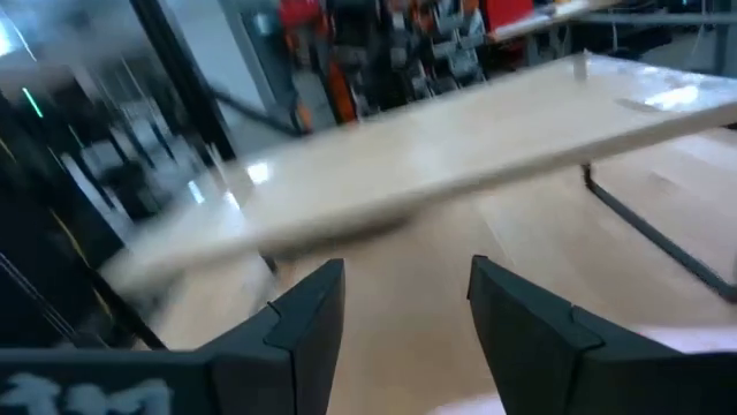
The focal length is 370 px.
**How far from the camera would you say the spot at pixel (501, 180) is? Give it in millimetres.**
205 mm

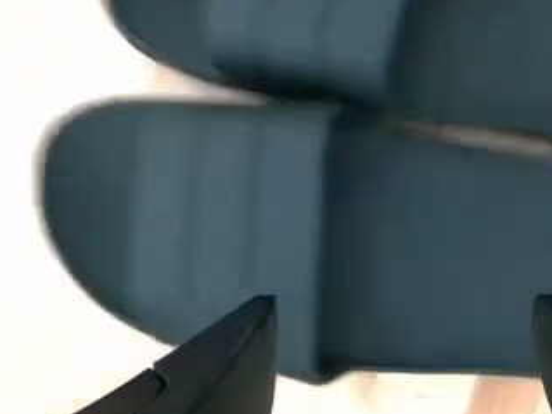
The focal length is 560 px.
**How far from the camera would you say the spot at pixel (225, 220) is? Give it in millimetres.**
182 mm

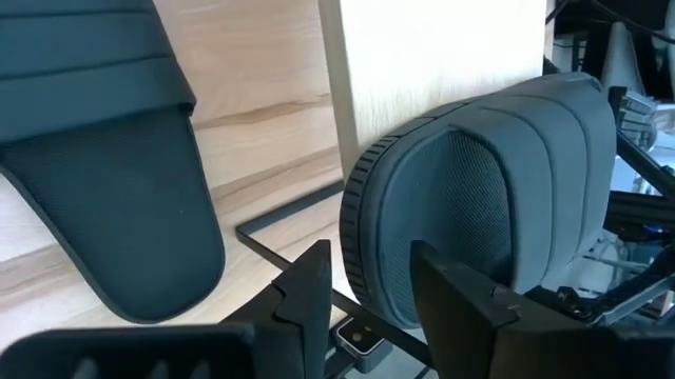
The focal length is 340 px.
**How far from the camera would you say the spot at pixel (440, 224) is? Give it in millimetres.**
130 mm

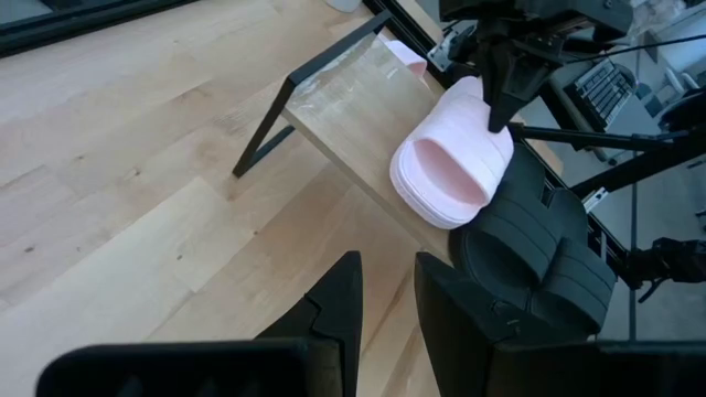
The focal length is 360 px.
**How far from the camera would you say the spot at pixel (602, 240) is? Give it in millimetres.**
813 mm

